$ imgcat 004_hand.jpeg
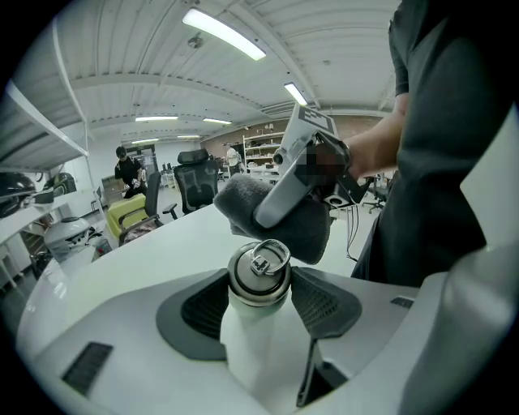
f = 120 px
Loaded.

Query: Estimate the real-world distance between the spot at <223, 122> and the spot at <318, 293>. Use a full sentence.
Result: The spot at <223, 122> and the spot at <318, 293> are 5368 mm apart.
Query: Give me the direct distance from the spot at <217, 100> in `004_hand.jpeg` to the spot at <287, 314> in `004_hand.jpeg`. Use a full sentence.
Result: The estimated distance from the spot at <287, 314> in `004_hand.jpeg` to the spot at <217, 100> in `004_hand.jpeg` is 4541 mm.
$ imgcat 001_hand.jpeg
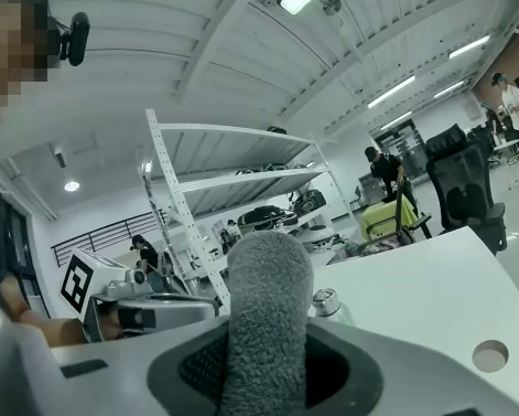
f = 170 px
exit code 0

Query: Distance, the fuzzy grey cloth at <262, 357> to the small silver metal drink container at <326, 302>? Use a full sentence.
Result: The segment joining the fuzzy grey cloth at <262, 357> and the small silver metal drink container at <326, 302> has a length of 263 mm.
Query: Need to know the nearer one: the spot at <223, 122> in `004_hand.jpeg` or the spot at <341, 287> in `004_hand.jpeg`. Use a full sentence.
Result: When the spot at <223, 122> in `004_hand.jpeg` and the spot at <341, 287> in `004_hand.jpeg` are compared by distance to the camera, the closer is the spot at <341, 287> in `004_hand.jpeg`.
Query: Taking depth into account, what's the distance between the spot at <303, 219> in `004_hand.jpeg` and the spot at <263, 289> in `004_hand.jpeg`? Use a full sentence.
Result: In the real scene, the spot at <303, 219> in `004_hand.jpeg` and the spot at <263, 289> in `004_hand.jpeg` are separated by 77 mm, point to point.
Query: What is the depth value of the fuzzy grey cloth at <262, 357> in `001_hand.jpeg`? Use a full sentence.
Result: Judging by eye, the fuzzy grey cloth at <262, 357> in `001_hand.jpeg` is 52 mm from the camera.
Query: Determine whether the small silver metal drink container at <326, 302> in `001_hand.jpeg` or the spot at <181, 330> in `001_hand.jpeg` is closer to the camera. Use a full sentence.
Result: Between the spot at <181, 330> in `001_hand.jpeg` and the small silver metal drink container at <326, 302> in `001_hand.jpeg`, the nearer to the camera turns out to be the spot at <181, 330> in `001_hand.jpeg`.
